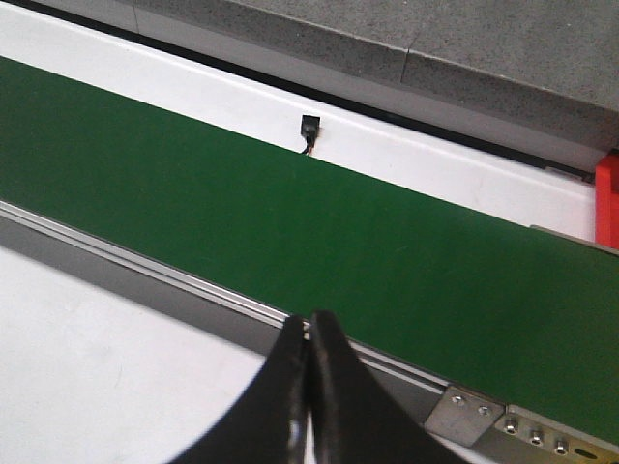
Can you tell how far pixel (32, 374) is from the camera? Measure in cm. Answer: about 33.7 centimetres
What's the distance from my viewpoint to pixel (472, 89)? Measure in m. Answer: about 0.481 metres
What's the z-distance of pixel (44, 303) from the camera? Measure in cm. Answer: about 37.5 centimetres
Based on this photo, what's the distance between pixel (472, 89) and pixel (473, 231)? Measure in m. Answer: about 0.189 metres
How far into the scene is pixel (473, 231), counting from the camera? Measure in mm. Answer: about 360 millimetres
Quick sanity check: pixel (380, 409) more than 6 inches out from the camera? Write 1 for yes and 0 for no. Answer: 0
